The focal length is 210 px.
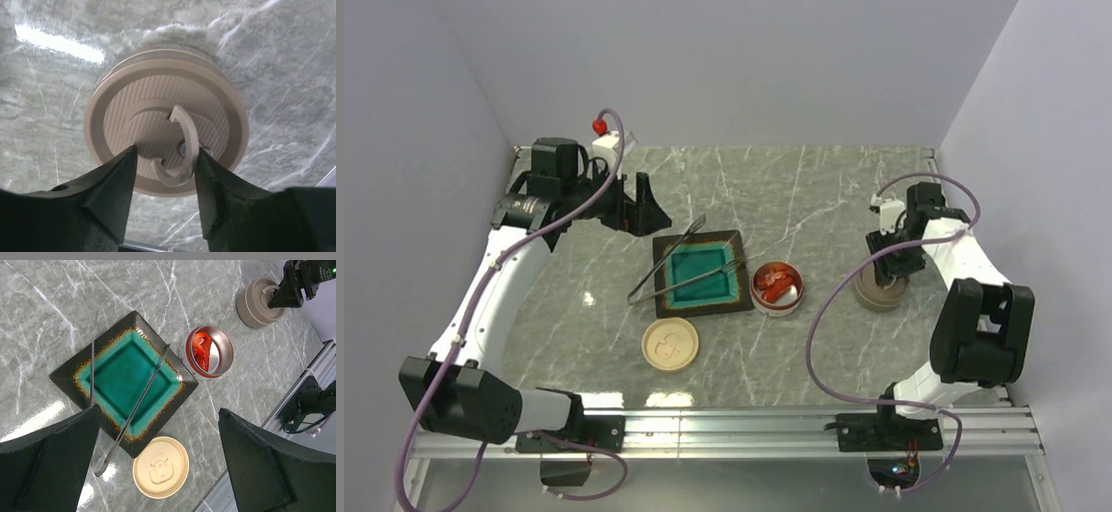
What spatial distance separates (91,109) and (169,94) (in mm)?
51

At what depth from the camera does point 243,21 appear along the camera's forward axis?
162mm

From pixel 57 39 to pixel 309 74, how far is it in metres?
0.22

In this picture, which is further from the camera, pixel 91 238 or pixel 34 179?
pixel 34 179

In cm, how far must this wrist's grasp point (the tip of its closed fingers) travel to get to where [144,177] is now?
3.6

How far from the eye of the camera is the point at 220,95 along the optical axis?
126mm

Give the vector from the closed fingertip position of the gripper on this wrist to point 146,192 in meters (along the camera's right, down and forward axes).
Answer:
(-0.016, 0.036, 0.018)

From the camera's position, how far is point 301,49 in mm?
171

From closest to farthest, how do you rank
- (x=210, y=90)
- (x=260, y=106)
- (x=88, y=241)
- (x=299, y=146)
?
(x=88, y=241), (x=210, y=90), (x=260, y=106), (x=299, y=146)

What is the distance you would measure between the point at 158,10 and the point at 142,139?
100mm

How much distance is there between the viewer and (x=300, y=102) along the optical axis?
0.20 metres

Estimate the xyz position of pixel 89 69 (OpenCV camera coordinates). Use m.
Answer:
(-0.074, -0.050, 0.184)

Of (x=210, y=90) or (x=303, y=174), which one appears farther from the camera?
(x=303, y=174)

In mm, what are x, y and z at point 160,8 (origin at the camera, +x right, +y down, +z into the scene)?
(-9, -89, 158)

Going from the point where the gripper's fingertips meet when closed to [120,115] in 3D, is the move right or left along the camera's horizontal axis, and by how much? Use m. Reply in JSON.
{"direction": "left", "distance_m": 0.029}

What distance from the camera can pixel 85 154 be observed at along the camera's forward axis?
0.24 m

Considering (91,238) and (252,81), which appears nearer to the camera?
(91,238)

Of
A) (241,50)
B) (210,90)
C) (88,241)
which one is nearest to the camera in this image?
(88,241)

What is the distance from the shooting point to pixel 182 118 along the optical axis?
0.13 m

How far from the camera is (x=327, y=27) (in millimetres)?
162

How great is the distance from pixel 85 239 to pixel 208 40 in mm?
159

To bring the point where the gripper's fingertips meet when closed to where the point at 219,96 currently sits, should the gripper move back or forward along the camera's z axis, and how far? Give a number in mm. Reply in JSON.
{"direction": "back", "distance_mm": 22}

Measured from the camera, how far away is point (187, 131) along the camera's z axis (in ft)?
0.41

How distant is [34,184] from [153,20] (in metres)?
0.25

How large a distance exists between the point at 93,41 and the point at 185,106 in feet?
0.33

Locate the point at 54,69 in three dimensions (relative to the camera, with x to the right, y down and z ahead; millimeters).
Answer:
(-106, -50, 185)

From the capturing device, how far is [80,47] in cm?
17.4
